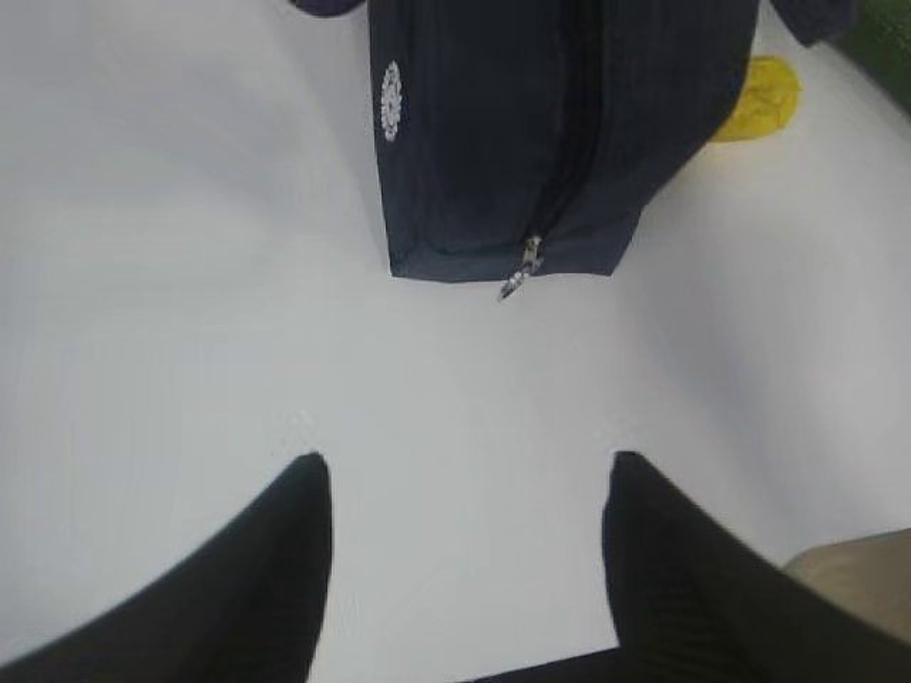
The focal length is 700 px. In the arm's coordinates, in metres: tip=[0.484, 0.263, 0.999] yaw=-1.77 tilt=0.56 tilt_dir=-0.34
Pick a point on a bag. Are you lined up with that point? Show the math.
Bag: pixel (540, 128)
Going straight down, the gripper lands at: (420, 474)
Offset right in the image ≈ 0.040 m
Offset up in the image ≈ 0.136 m
Image right, in the arm's axes = (cos(yaw), sin(yaw)) = (cos(-1.77), sin(-1.77)) = (-0.198, -0.980)
Image up, in the arm's axes = (-sin(yaw), cos(yaw)) = (0.980, -0.198)
Move = offset right × image right + offset up × image up = 0.040 × (-0.198, -0.980) + 0.136 × (0.980, -0.198) = (0.125, -0.066) m
Goal = tip + move = (0.484, 0.263) + (0.125, -0.066) = (0.609, 0.197) m
Length of the move = √(0.125² + (-0.066)²) = 0.141 m
Lined up (within 0.02 m)? 0.141 ≥ 0.02, so no
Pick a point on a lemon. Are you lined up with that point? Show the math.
Lemon: pixel (755, 101)
Going straight down, the gripper lands at: (420, 474)
Offset right in the image ≈ 0.183 m
Offset up in the image ≈ 0.206 m
Image right, in the arm's axes = (cos(yaw), sin(yaw)) = (cos(-1.77), sin(-1.77)) = (-0.198, -0.980)
Image up, in the arm's axes = (-sin(yaw), cos(yaw)) = (0.980, -0.198)
Move = offset right × image right + offset up × image up = 0.183 × (-0.198, -0.980) + 0.206 × (0.980, -0.198) = (0.166, -0.220) m
Goal = tip + move = (0.484, 0.263) + (0.166, -0.220) = (0.650, 0.043) m
Length of the move = √(0.166² + (-0.220)²) = 0.276 m
Lined up (within 0.02 m)? 0.276 ≥ 0.02, so no
